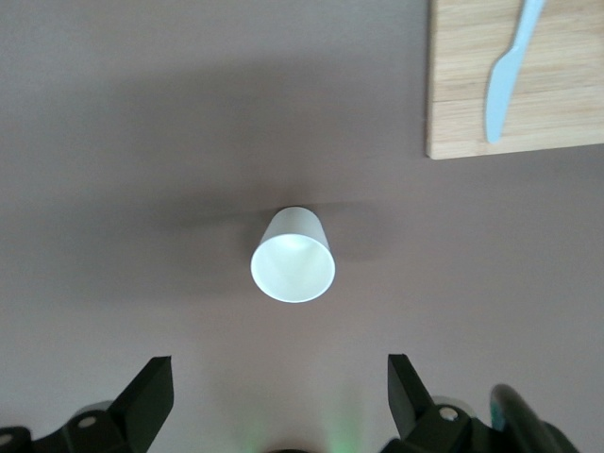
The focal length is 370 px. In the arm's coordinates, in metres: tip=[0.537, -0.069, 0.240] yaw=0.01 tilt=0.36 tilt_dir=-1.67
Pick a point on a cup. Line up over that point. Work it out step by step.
Cup: pixel (293, 266)
Where the gripper would land: (300, 179)
Gap right in the image ≈ -0.008 m
Gap up in the image ≈ -0.085 m
Image right, in the arm's axes = (cos(yaw), sin(yaw)) = (cos(0.01), sin(0.01)) = (1.000, 0.010)
Image up, in the arm's axes = (-sin(yaw), cos(yaw)) = (-0.010, 1.000)
Move = gap right · image right + gap up · image up = -0.008 · (1.000, 0.010) + (-0.085) · (-0.010, 1.000) = (-0.007, -0.085) m
Target = tip + move = (0.537, -0.069) + (-0.007, -0.085) = (0.530, -0.154) m
Distance to move = √((-0.007)² + (-0.085)²) = 0.085 m
Lined up before the move (within 0.02 m)? 0.085 ≥ 0.02, so no
